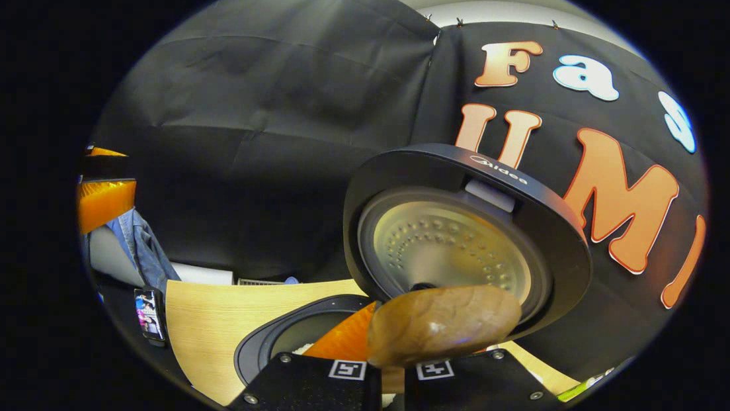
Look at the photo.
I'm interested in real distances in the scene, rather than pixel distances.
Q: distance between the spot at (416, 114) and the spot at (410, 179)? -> 912 mm
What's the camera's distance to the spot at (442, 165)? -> 104 mm
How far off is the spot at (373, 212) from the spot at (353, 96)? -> 799 mm
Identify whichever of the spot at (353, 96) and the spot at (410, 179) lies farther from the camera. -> the spot at (353, 96)
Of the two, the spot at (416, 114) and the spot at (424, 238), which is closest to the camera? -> the spot at (424, 238)
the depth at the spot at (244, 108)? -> 611 mm
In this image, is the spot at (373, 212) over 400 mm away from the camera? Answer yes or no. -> no
